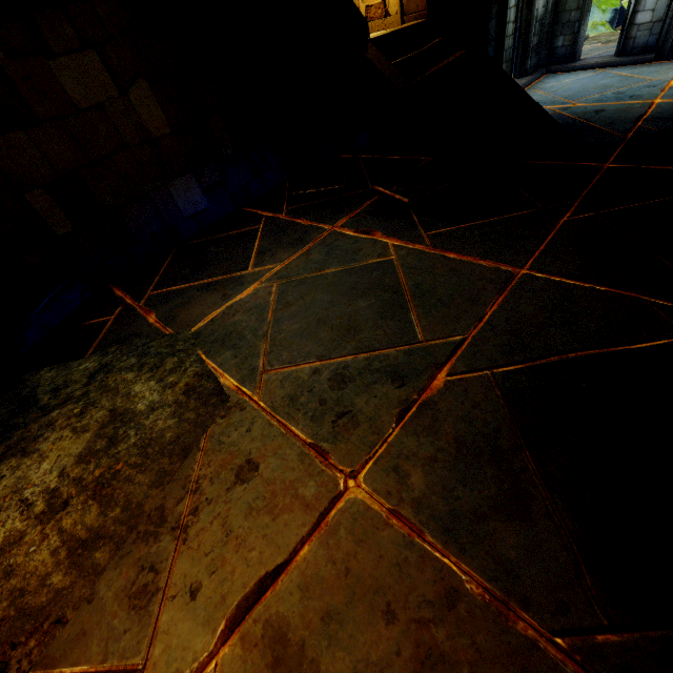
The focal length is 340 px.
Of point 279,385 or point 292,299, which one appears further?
point 292,299

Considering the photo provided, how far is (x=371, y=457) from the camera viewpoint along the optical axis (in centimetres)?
241

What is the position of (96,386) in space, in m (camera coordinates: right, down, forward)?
(-2.46, 0.51, 3.45)

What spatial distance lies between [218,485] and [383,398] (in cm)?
143

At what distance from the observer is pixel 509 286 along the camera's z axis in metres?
3.35

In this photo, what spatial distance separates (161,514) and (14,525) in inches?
43.1

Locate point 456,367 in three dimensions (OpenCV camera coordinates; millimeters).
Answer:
(1002, 258, 2801)

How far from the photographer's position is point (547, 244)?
3688 millimetres

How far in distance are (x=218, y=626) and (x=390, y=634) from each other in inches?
38.3

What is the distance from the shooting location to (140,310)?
466cm

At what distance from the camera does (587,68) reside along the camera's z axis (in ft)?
26.4

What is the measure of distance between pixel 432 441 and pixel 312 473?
890 mm

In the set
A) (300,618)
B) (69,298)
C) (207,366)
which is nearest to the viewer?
(300,618)

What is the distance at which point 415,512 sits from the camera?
210 cm

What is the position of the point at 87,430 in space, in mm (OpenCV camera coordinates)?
(-2207, 835, 2986)

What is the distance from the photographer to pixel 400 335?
3203mm

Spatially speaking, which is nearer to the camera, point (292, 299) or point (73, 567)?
point (73, 567)

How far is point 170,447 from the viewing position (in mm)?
2807

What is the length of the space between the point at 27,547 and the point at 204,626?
4.86 feet

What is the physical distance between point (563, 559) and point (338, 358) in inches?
81.9

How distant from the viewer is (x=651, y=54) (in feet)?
24.0

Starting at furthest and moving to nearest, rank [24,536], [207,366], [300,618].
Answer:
[207,366], [24,536], [300,618]

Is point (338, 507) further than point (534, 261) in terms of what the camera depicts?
No
